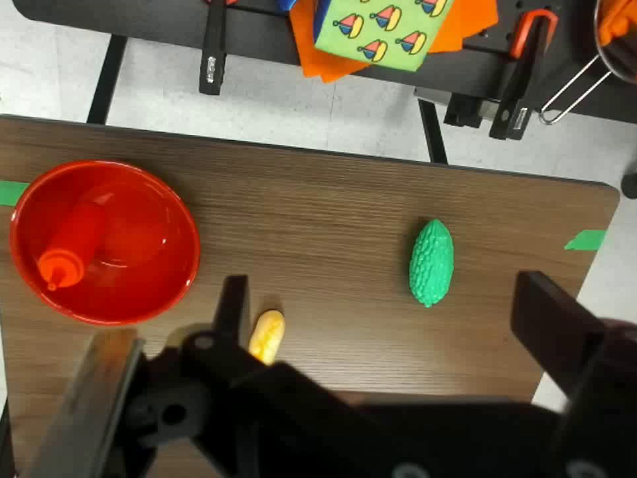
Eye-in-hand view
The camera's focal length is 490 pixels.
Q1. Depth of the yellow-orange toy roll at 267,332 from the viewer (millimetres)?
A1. 520

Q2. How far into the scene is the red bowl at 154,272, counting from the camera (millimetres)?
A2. 488

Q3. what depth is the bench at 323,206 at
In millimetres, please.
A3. 496

